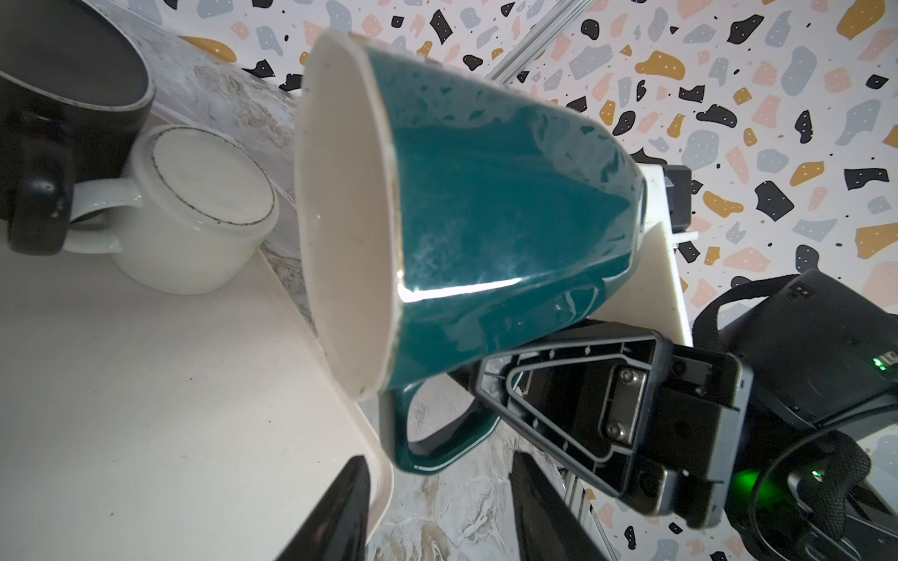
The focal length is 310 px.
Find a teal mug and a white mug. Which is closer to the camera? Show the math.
Teal mug: at (472, 197), depth ≈ 5.7 cm
White mug: at (191, 201), depth ≈ 18.0 cm
Compare the depths: 5.7 < 18.0
Answer: teal mug
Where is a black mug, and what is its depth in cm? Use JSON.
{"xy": [76, 84], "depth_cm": 14.8}
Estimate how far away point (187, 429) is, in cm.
20.0
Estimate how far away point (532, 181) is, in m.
0.07
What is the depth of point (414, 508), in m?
0.31
